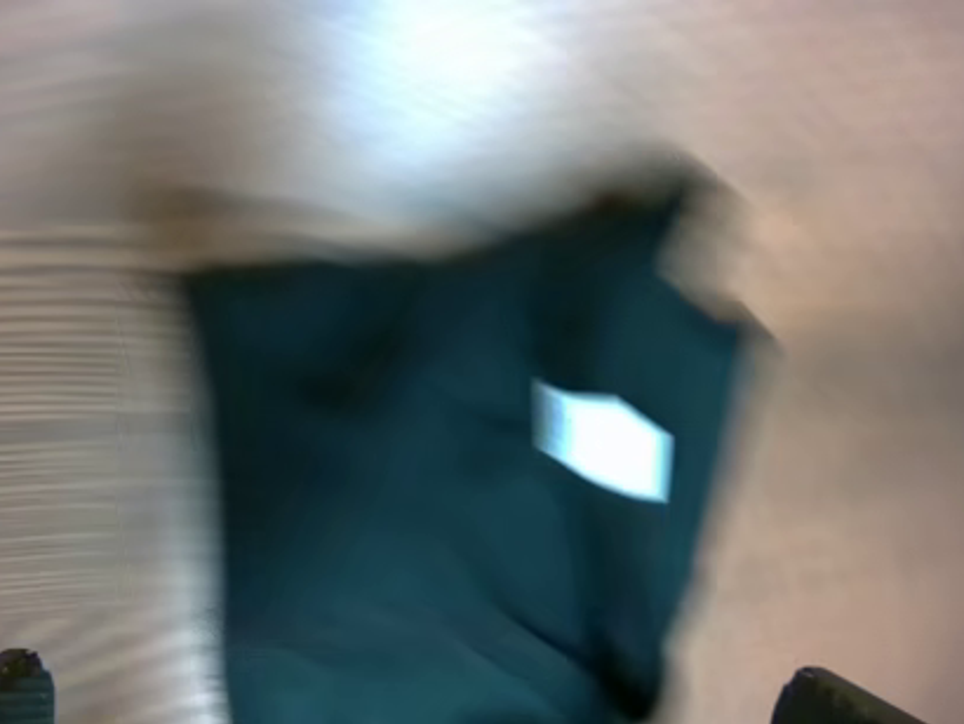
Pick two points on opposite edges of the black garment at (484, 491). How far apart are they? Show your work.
Physical size ≈ 21.6 cm
Edges: (221, 516), (713, 471)
Size in the image = √((713 − 221)² + (516 − 471)²) = 494 px
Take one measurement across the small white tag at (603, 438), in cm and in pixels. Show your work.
Physical size ≈ 3.7 cm
Edges: (590, 478), (617, 398)
Size in the image = √((617 − 590)² + (478 − 398)²) = 84 px
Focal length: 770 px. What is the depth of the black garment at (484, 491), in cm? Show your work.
Distance = focal length × physical size / size in the image = 770 × 21.6 / 494 = 33.7 cm
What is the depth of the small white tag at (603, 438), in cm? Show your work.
Distance = focal length × physical size / size in the image = 770 × 3.7 / 84 = 33.9 cm
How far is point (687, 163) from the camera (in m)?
0.289
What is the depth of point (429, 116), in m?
0.268
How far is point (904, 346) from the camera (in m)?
0.336
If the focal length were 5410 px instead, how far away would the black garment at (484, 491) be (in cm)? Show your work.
Distance = focal length × physical size / size in the image = 5410 × 21.6 / 494 = 236.6 cm
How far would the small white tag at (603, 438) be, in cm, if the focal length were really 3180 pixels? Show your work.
Distance = focal length × physical size / size in the image = 3180 × 3.7 / 84 = 140.1 cm
